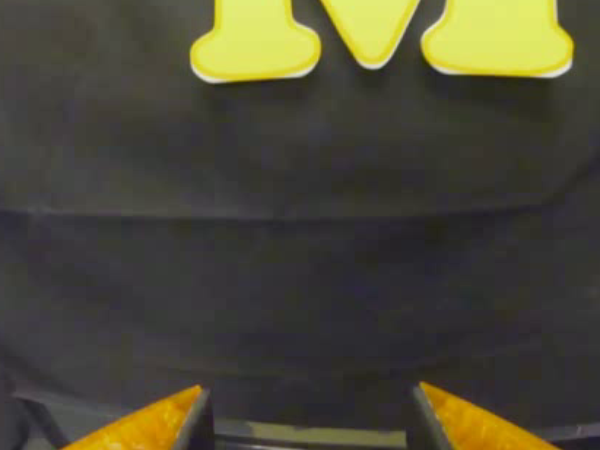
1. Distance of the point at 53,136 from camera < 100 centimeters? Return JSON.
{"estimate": true}
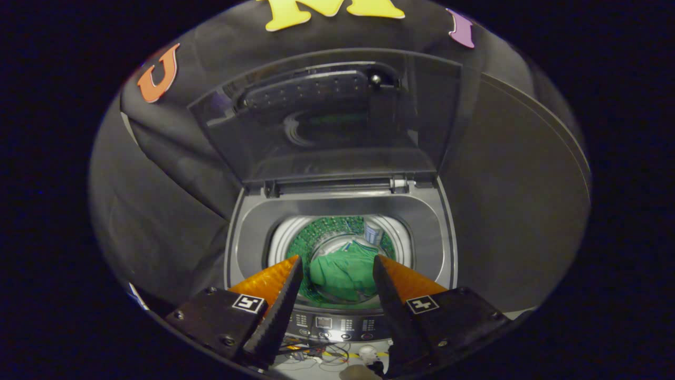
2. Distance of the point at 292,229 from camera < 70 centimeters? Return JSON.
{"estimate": true}
